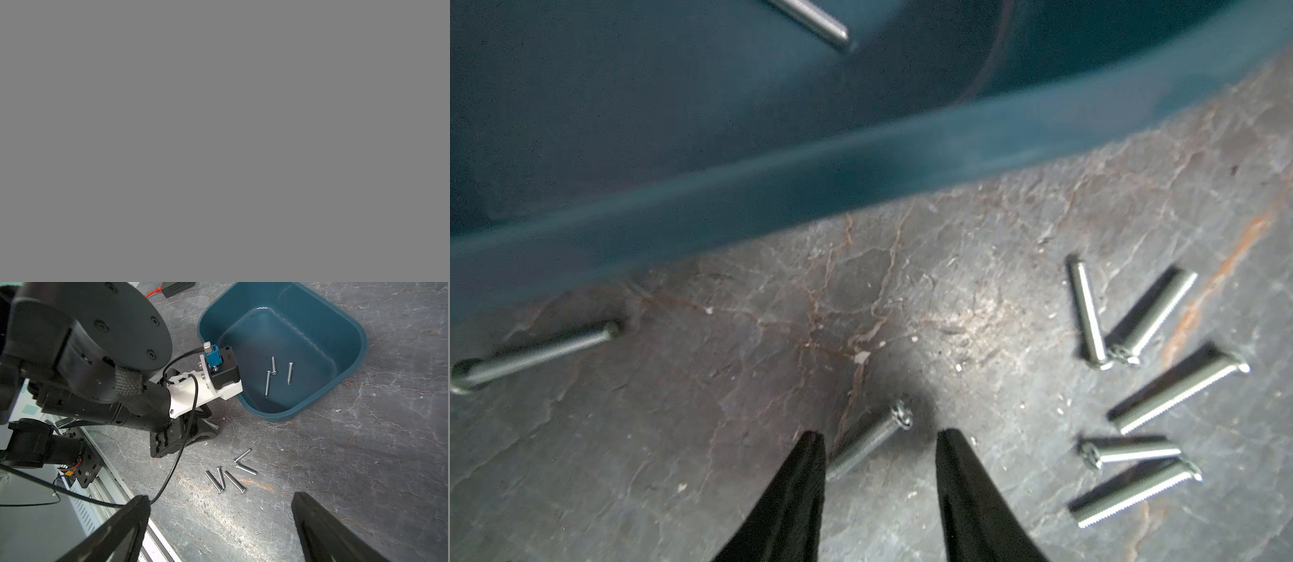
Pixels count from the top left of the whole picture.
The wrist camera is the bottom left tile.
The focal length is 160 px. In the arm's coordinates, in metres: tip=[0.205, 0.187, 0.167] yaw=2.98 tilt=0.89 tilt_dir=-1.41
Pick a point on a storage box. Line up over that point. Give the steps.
Storage box: at (358, 338)
Going straight down, the gripper lands at: (259, 492)
Error right in the image ~ 0.139 m
Error up in the image ~ 0.162 m
Image right, in the arm's axes = (cos(yaw), sin(yaw)) = (cos(2.98), sin(2.98)) = (-0.987, 0.161)
Image up, in the arm's axes = (-sin(yaw), cos(yaw)) = (-0.161, -0.987)
Move = error right * image right + error up * image up = 0.139 * (-0.987, 0.161) + 0.162 * (-0.161, -0.987) = (-0.163, -0.138) m
New position = tip + move = (0.205, 0.187) + (-0.163, -0.138) = (0.042, 0.049) m
Distance to move = sqrt((-0.163)**2 + (-0.138)**2) = 0.214 m
Lined up already (within 0.02 m)? 0.214 >= 0.02, so no
